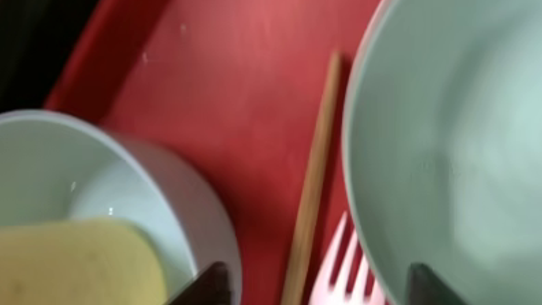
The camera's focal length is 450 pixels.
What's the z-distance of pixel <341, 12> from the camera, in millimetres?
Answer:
around 147 millimetres
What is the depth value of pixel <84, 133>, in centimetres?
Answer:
around 14.0 centimetres
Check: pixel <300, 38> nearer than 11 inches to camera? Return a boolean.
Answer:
true
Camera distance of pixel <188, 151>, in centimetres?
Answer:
around 17.4 centimetres
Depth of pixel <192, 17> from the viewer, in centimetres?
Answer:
around 16.8 centimetres
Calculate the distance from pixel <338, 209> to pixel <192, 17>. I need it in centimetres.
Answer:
around 9.0 centimetres
